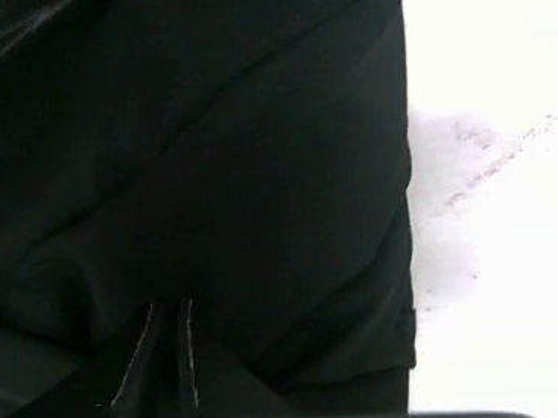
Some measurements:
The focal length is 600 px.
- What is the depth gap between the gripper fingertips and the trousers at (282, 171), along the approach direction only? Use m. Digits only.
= 0.029
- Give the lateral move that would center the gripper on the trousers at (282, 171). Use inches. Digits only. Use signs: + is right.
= 1.1
